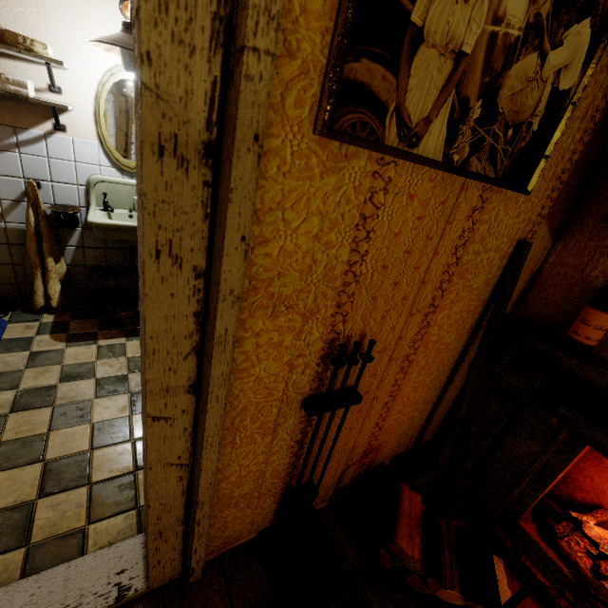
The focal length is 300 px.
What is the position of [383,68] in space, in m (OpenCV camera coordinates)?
(0.18, -0.53, 0.68)

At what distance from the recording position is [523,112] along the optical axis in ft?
3.14

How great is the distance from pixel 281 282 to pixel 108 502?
1.57 m

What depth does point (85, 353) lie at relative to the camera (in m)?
2.40

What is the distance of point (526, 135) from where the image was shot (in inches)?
40.0

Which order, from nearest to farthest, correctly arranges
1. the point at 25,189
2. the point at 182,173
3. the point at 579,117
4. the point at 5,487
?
the point at 182,173 → the point at 579,117 → the point at 5,487 → the point at 25,189

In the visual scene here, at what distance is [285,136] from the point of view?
2.16ft

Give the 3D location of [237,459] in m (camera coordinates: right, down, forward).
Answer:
(-0.25, 0.58, 1.14)

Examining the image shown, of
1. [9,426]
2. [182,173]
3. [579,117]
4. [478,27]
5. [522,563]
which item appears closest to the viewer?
[182,173]

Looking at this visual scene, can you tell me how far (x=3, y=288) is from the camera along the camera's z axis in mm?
2719

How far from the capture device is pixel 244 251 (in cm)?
69

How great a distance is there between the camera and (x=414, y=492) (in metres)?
1.64

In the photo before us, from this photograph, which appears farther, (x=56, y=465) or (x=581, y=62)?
(x=56, y=465)

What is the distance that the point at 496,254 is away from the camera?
4.27ft

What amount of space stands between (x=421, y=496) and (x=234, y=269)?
1818 millimetres

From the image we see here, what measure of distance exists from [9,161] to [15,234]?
59 centimetres

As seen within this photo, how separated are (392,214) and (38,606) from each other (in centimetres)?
193

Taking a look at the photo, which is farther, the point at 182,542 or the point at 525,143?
the point at 182,542

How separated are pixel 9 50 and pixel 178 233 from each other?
2.44 metres

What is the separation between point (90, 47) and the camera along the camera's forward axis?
7.43 feet

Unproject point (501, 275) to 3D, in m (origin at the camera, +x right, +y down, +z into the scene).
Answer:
(0.92, -0.13, 1.41)

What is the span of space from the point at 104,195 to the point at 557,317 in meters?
3.34

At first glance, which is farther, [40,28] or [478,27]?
[40,28]
